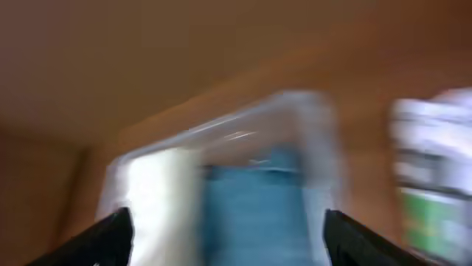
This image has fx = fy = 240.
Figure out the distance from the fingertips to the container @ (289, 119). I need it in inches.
13.6 in
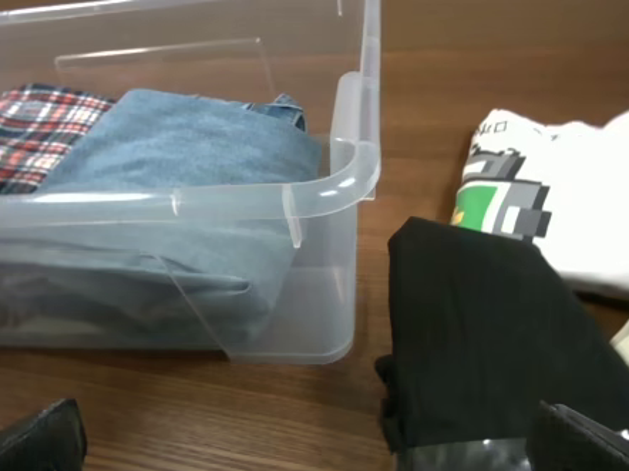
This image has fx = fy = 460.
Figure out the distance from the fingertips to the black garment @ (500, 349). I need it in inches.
4.8 in
